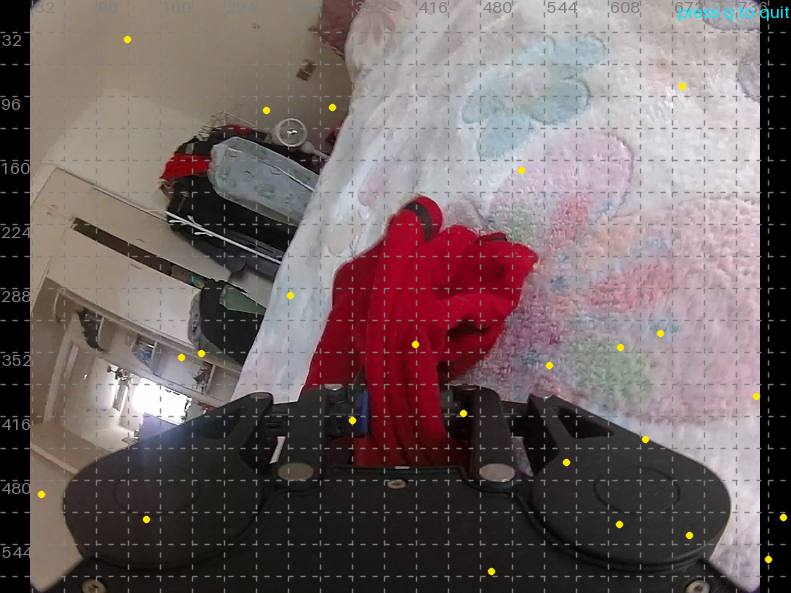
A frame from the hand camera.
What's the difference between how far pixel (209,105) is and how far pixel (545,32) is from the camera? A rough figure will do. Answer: Roughly 1.9 metres
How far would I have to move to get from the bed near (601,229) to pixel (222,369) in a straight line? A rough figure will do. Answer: Roughly 2.6 metres
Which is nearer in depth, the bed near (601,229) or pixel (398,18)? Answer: The bed near (601,229)
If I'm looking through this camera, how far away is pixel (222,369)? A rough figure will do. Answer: Roughly 2.2 metres
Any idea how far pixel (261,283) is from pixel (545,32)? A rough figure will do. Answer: Roughly 2.2 metres
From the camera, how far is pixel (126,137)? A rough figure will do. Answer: Roughly 1.8 metres
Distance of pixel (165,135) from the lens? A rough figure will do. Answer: Roughly 2.0 metres
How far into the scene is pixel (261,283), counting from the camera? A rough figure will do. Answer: Roughly 2.2 metres
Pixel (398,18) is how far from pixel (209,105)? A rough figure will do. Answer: Roughly 2.0 metres
